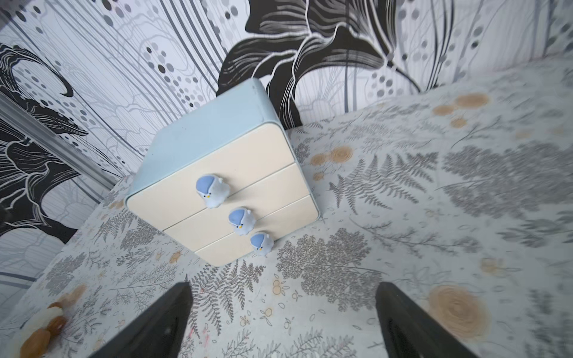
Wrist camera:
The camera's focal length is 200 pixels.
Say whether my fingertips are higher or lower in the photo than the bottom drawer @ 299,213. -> Lower.
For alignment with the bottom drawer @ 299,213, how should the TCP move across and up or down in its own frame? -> 1.9 cm right, 6.7 cm down.
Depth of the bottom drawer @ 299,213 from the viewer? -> About 26.4 cm.
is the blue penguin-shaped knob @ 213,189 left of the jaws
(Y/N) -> Y
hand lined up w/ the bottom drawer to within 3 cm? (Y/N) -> N
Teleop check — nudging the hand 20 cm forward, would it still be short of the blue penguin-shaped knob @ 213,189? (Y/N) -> N
